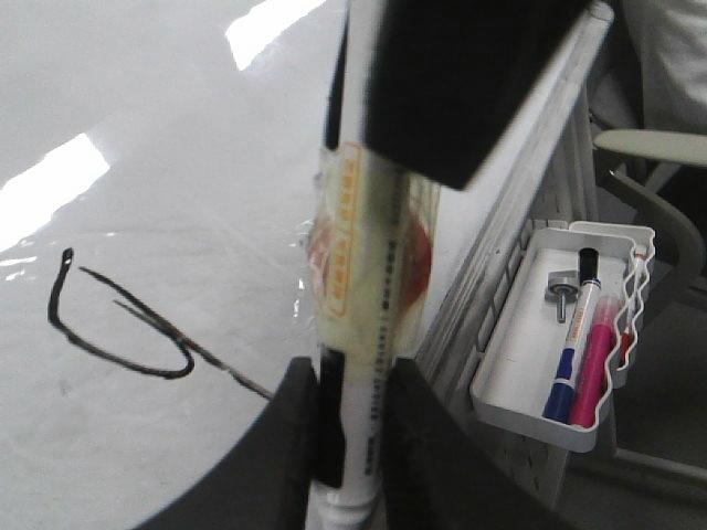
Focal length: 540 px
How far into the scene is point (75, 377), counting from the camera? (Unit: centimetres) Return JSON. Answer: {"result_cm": 18.4}
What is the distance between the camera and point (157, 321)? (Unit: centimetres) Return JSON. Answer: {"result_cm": 20.4}
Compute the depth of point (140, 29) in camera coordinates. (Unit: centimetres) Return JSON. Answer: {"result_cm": 27.1}
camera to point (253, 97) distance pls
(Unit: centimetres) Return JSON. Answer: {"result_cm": 27.9}
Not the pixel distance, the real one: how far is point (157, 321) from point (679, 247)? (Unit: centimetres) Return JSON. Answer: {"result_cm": 79.7}
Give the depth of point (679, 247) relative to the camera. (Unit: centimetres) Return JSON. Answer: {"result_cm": 78.9}
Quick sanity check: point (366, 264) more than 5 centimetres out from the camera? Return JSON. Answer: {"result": true}
